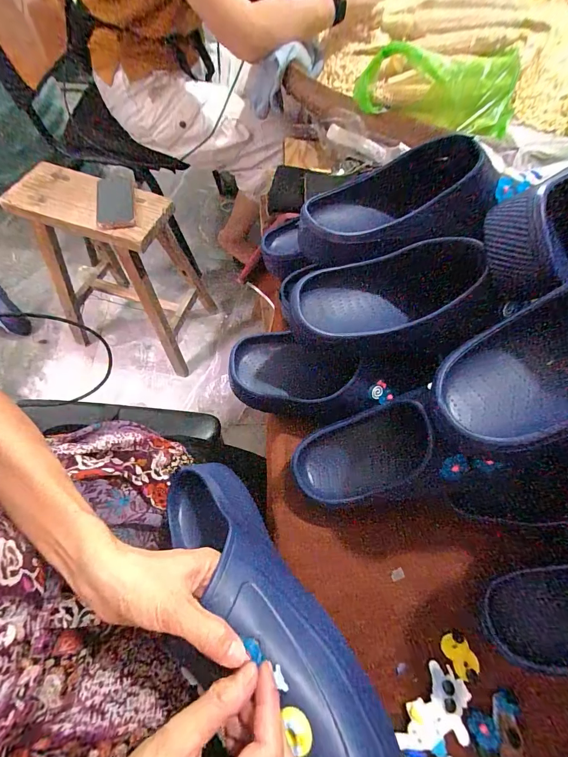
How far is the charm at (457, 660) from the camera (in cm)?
32.6
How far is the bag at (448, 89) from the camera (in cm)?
57.8
